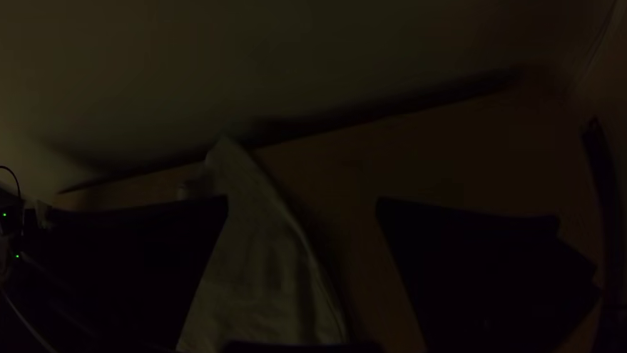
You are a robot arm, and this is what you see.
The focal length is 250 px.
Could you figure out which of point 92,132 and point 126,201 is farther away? point 126,201
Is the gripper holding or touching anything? It doesn't appear to be gripping anything, though it is too dark to tell whether a finger touches the pale cloth.
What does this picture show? A very dark view of a brownish surface against a pale wall, with a light-coloured cloth lying on it, two black gripper fingers in front, and small green lights at the left edge.
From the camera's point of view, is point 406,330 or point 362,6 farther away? point 406,330
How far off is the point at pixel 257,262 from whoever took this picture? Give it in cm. 23.5cm
